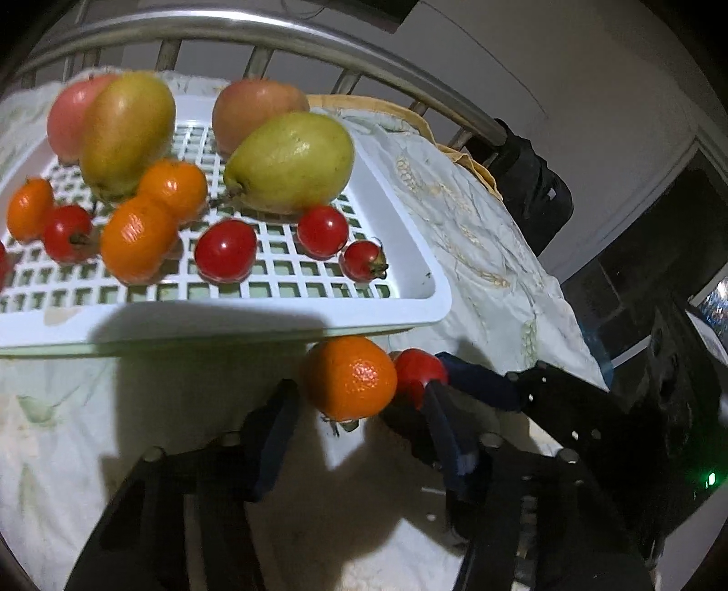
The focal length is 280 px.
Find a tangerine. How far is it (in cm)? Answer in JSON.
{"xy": [350, 378], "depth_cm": 11.1}
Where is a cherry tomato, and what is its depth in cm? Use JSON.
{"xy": [226, 249], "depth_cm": 10.7}
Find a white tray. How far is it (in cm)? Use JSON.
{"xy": [193, 310], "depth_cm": 8.4}
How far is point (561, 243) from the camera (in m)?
1.58
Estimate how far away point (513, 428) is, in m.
0.18
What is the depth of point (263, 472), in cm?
6.7
